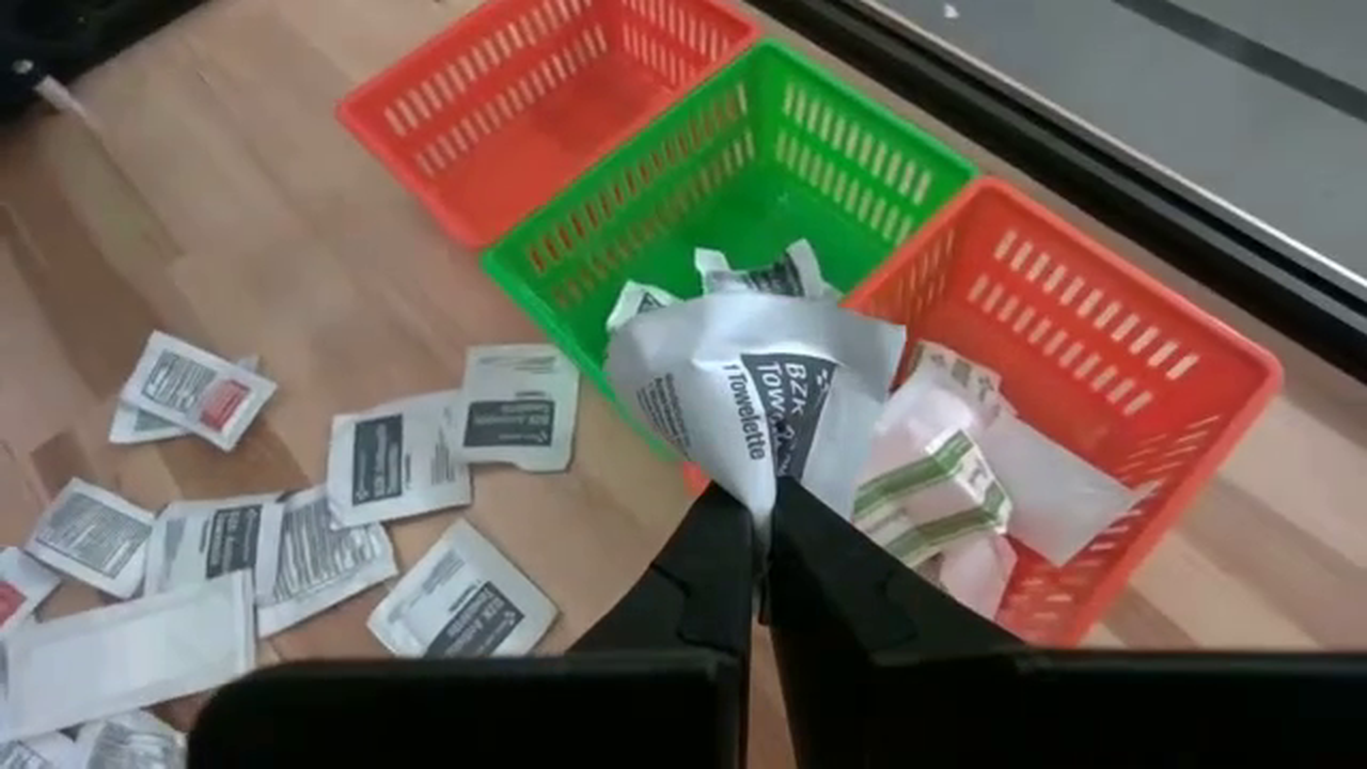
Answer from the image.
required jaw opening for the white towelette packet seen at (752,372)	4.5 centimetres
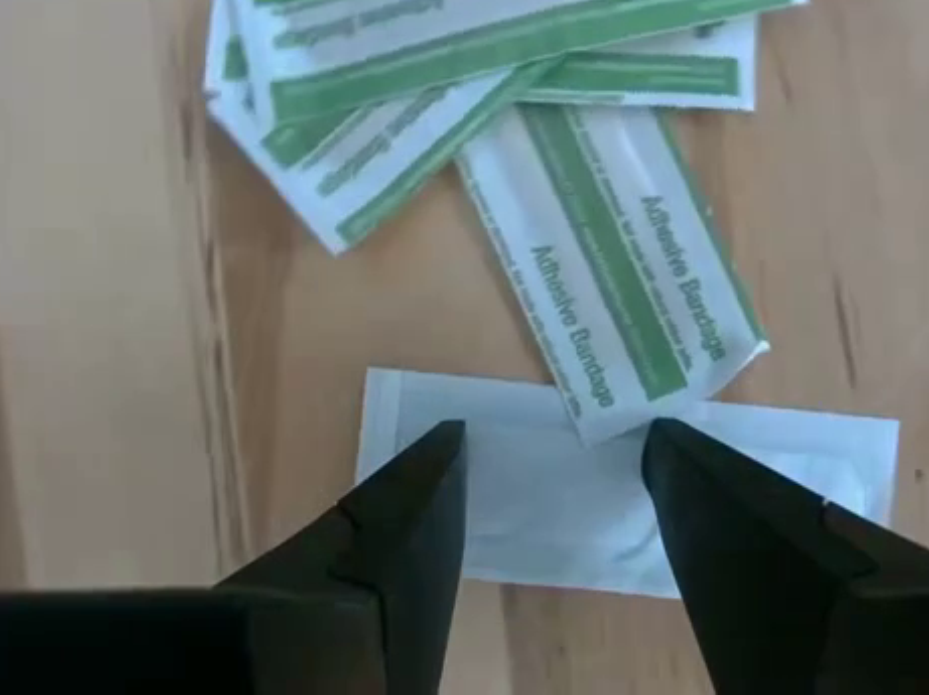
required jaw opening for the green-and-white strip seen at (637,305)	3.3 centimetres
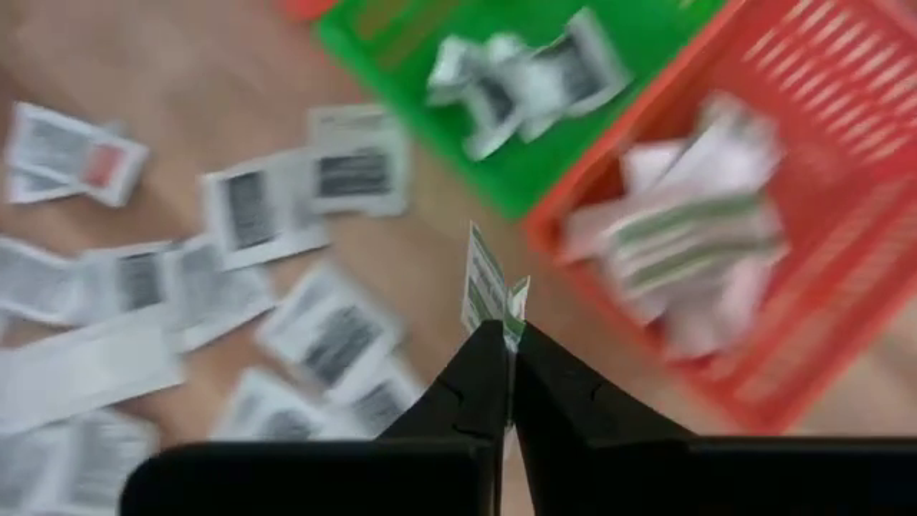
required jaw opening for the white printed packet seen at (265,227)	5.3 centimetres
